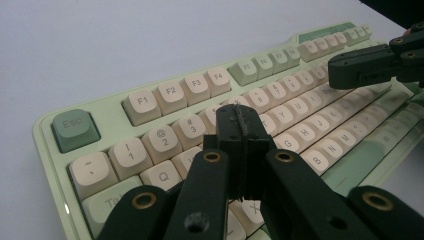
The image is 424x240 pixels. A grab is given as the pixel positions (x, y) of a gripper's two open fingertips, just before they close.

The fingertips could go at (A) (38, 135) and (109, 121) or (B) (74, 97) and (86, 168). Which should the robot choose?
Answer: A

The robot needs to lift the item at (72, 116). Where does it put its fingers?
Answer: [[32, 143], [114, 120]]

